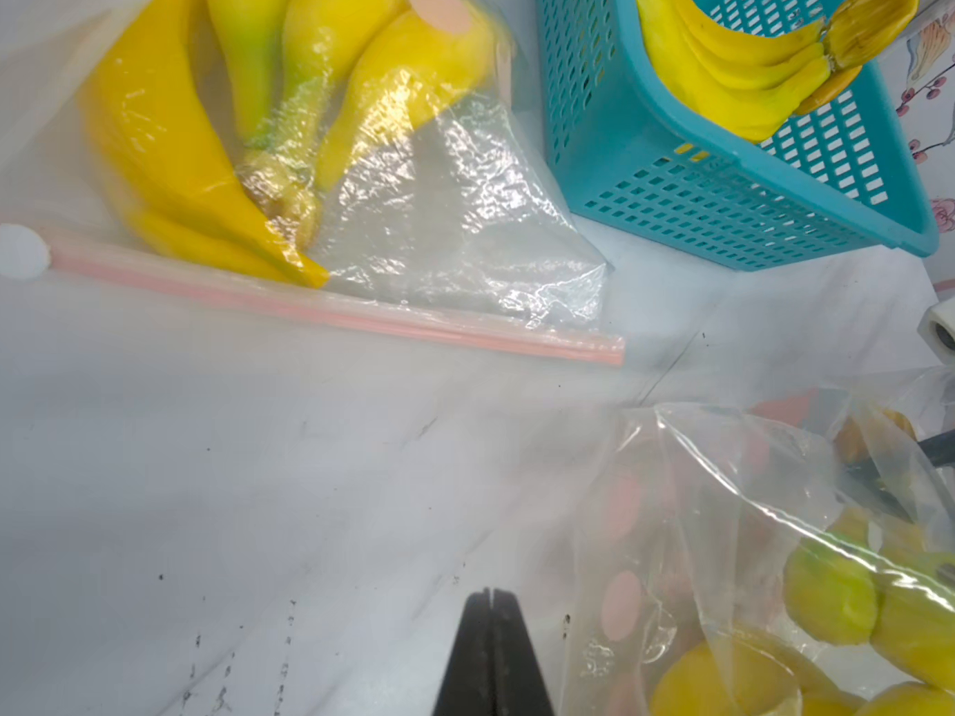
[request] To get the bagged banana near x=307, y=143 out of the picture by the longest sideways route, do I slide it right or left?
a) left b) right
[reply] b)
[request] Which of the image's two halves, left or right, should you print if you want the bagged banana near x=307, y=143 out of the print?
a) right b) left
[reply] a)
